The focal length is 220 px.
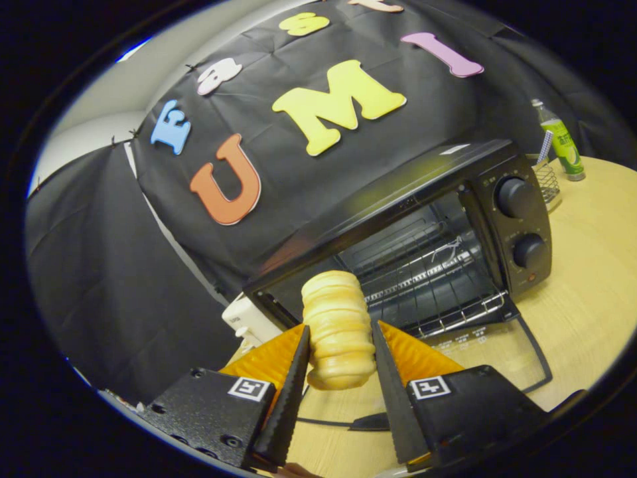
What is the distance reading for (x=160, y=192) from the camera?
0.804 metres

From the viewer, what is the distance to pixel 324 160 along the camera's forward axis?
0.572 meters

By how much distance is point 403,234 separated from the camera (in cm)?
37.6

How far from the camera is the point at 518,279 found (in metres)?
0.132

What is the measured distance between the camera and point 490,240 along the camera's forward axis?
13.5 cm

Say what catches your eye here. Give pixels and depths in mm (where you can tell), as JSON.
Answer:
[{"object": "wire basket", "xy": [547, 180]}, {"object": "green bottle", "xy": [562, 143]}, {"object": "ridged bread roll", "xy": [338, 328], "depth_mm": 121}, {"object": "wooden worktop", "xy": [603, 265]}, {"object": "toaster oven", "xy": [444, 226], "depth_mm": 307}]

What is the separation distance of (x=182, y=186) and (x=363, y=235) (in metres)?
0.917

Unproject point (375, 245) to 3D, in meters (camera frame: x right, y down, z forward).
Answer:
(0.107, 0.013, 0.403)

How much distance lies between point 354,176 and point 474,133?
1.203 ft

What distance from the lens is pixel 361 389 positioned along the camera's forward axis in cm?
19.3

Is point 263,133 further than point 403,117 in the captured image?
Yes

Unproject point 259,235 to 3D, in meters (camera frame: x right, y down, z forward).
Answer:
(-0.197, -0.015, 0.703)

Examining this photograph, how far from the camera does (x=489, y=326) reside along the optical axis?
6.23 inches

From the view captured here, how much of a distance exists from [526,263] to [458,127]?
1.637 ft

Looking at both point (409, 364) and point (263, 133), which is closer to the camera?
point (409, 364)

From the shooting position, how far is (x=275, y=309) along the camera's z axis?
0.241 meters

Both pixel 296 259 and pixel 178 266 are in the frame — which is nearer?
pixel 296 259

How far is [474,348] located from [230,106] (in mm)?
1017
